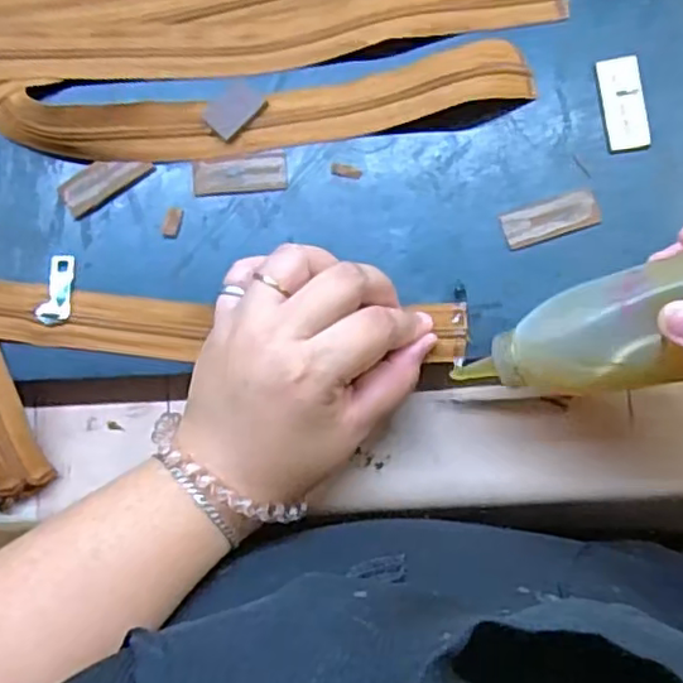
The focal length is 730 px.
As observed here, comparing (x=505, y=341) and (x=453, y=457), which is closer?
(x=505, y=341)

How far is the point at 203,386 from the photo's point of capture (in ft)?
1.132

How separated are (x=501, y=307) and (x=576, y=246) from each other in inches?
1.92

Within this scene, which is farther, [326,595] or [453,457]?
[453,457]

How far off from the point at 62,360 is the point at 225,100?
0.527 ft

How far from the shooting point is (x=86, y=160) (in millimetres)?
384

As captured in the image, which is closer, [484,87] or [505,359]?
[505,359]

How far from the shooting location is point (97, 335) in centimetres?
37.9

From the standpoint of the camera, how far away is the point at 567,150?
0.376m

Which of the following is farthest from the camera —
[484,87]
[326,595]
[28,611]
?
[484,87]

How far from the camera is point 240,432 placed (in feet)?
1.055

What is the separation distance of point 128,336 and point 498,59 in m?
0.238

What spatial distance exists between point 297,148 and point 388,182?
52 millimetres

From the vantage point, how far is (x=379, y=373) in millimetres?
346

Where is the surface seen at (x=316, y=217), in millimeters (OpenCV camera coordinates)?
(-13, -64, 380)

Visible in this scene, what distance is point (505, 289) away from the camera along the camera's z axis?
0.370 m

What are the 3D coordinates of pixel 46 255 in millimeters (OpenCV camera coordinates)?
(-153, -45, 382)

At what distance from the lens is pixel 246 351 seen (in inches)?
12.64

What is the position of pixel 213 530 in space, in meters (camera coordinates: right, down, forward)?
(-0.057, 0.085, 0.327)

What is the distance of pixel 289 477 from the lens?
0.332 m

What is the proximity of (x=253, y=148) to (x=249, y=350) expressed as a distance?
12.9 centimetres

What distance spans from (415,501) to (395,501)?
0.035 ft

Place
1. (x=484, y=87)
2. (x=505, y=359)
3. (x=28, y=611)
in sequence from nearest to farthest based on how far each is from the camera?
1. (x=28, y=611)
2. (x=505, y=359)
3. (x=484, y=87)
